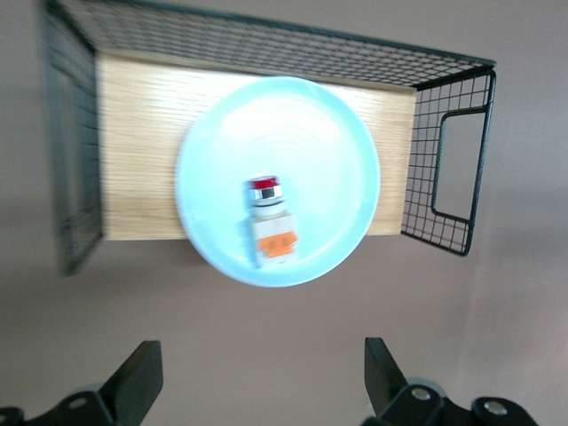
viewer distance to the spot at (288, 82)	28cm
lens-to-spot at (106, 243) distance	43cm
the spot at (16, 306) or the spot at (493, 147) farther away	The spot at (493, 147)
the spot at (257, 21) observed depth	21cm
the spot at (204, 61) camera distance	28cm
